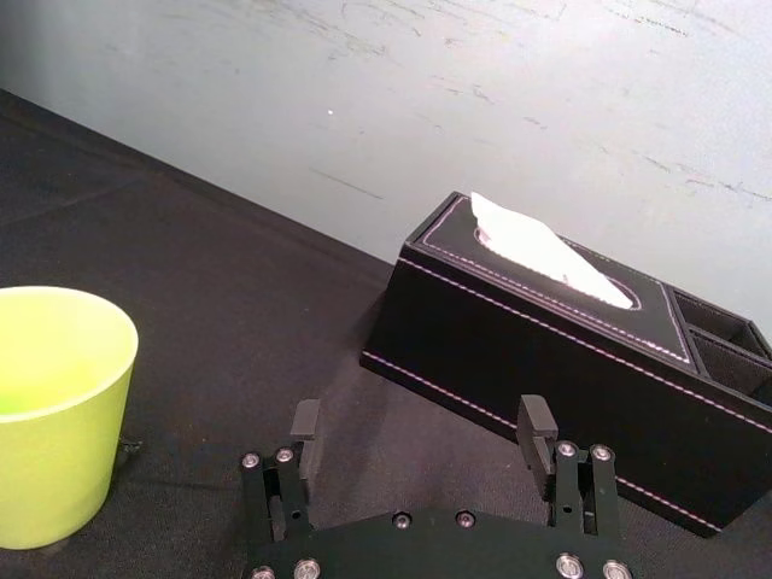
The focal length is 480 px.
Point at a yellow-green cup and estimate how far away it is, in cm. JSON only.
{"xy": [68, 343], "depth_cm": 17.8}
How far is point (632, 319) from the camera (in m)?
0.274
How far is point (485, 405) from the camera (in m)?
0.294
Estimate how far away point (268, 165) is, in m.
0.732
